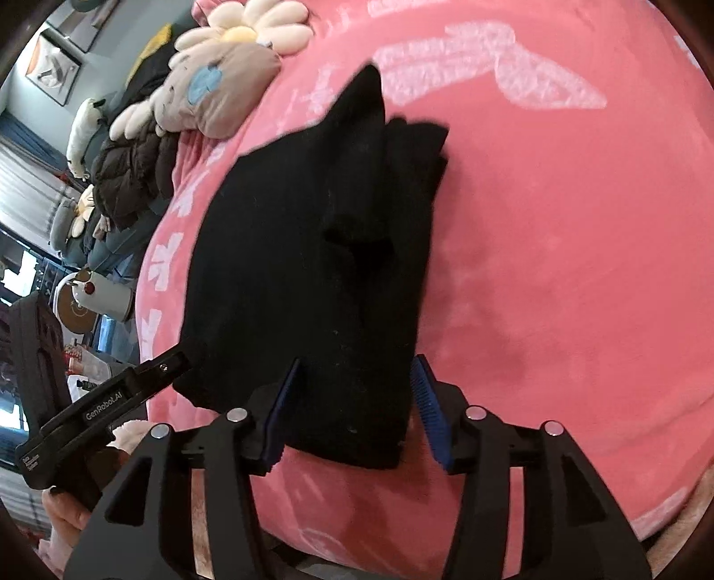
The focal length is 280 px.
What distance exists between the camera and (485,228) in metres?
0.15

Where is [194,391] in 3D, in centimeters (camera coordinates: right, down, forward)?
(-12.4, 7.7, 17.1)

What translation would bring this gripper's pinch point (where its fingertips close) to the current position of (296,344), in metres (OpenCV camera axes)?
(-0.035, -0.007, 0.017)

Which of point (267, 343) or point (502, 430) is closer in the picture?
point (502, 430)

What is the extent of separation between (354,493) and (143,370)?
14.9 centimetres

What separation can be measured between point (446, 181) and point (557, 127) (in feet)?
0.35

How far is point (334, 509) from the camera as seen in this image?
0.479ft

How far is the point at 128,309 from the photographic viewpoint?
126.0 centimetres

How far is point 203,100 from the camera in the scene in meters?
0.46

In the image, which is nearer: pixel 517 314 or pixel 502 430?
pixel 502 430

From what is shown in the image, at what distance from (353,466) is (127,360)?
5.634ft

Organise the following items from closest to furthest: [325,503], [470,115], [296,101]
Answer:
[325,503]
[470,115]
[296,101]

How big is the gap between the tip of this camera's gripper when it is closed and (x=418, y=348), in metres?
0.04

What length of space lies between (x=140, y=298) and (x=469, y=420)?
1.932 ft

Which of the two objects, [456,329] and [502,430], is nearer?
[502,430]

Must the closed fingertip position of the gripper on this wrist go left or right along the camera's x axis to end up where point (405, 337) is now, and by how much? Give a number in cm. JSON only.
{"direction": "right", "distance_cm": 2.2}

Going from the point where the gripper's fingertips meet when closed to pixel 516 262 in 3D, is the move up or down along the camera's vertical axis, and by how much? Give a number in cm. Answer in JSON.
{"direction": "up", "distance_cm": 5.1}

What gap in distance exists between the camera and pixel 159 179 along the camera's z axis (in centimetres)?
62.4

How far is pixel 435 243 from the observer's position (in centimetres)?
15.8

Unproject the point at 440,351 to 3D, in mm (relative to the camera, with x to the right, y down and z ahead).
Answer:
(43, 33, 141)

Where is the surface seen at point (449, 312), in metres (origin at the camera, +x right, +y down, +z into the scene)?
(0.049, 0.012, 0.143)

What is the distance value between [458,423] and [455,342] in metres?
0.07

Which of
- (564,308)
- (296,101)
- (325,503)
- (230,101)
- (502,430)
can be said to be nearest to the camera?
(502,430)

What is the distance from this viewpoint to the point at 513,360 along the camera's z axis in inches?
4.80

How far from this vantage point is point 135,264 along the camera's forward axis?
1349mm

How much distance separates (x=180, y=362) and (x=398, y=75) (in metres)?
0.34

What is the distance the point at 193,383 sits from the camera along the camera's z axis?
16.9 centimetres
